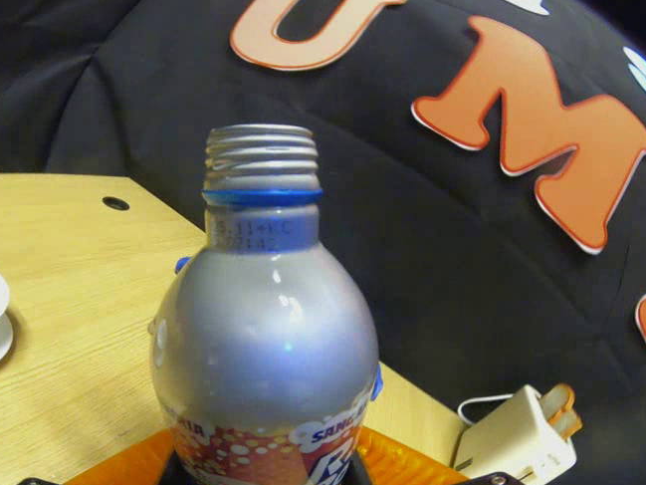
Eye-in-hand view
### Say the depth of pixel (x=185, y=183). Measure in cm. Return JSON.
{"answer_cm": 55.0}

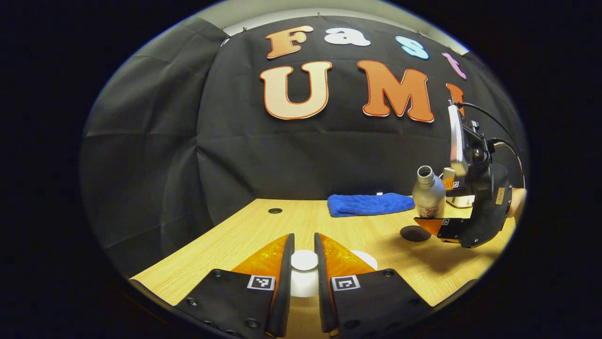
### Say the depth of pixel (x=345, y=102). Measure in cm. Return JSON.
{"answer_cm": 55.2}

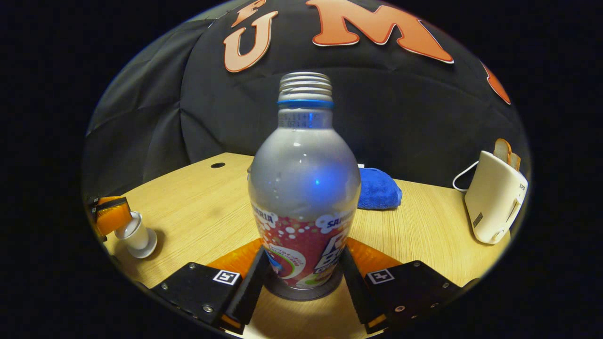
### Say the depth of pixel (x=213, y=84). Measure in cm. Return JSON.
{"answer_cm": 40.6}

